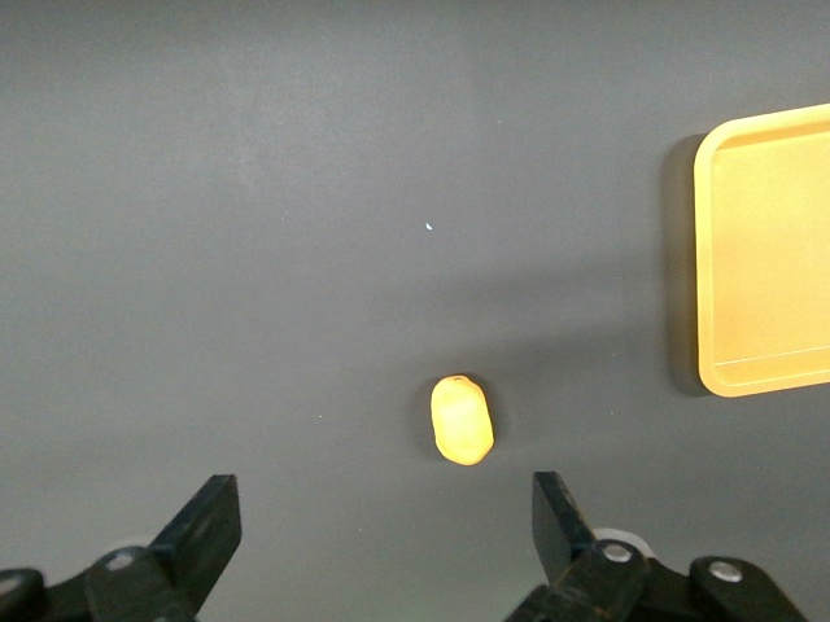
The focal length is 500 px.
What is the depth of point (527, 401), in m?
0.517
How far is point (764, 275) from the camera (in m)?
0.481
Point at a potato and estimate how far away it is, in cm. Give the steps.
Position in the image: (463, 417)
Endpoints: (454, 376), (469, 466)
Size in the image = sqrt((469 - 454)^2 + (466 - 376)^2) = 91 px
True size: about 8.7 cm
Depth = focal length * true size / size in the image = 500 * 8.7 / 91 = 47.8 cm
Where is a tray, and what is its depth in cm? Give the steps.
Position in the image: (765, 259)
Endpoints: (761, 115), (761, 391)
Size in the image = 391 - 115 = 276 px
True size: about 25.7 cm
Depth = focal length * true size / size in the image = 500 * 25.7 / 276 = 46.6 cm
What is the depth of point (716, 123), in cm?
45.1
